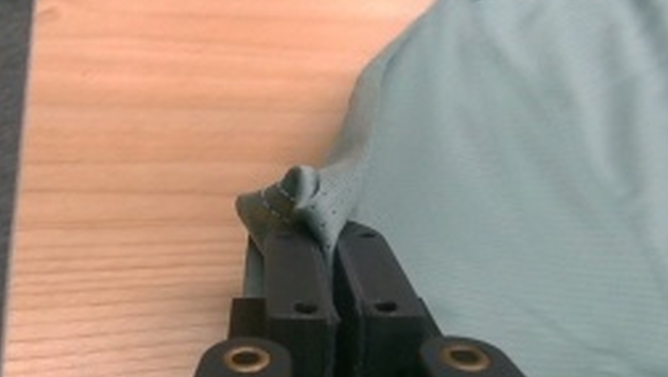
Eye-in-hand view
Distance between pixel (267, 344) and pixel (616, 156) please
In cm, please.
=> About 17.4 centimeters.
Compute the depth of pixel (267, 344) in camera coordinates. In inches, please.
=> About 2.9 inches.
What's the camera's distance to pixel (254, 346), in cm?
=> About 7.3 centimeters.
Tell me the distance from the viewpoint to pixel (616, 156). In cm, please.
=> About 21.0 centimeters.
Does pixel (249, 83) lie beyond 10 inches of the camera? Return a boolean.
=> False
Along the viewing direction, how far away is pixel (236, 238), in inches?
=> About 6.0 inches.
